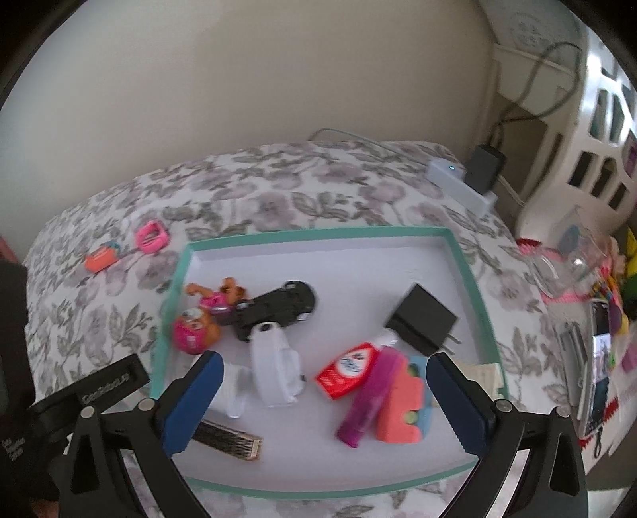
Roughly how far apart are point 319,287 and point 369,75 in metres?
0.417

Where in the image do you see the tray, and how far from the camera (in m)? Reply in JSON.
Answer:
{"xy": [470, 279], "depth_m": 0.210}

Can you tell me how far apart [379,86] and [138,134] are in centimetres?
52.8

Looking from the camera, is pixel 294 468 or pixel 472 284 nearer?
pixel 294 468

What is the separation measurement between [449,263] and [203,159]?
47.0 centimetres

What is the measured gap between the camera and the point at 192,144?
0.412 m

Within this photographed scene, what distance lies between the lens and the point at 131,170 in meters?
0.417

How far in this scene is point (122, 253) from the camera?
0.281m

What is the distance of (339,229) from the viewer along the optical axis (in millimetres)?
243

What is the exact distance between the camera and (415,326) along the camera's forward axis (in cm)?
18.1

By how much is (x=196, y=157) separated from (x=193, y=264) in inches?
13.28

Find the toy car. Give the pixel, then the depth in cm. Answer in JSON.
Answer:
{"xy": [279, 309], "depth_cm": 19.7}

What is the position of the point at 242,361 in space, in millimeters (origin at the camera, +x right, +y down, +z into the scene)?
(-70, 69, 197)

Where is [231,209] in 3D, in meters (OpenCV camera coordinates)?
(-0.122, -0.096, 0.304)

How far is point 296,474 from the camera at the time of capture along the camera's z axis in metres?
0.144

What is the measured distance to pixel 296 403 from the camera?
0.177 m

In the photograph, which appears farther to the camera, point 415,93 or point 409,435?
point 415,93

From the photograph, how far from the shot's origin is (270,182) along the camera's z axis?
0.340m

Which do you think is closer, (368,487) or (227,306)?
(368,487)
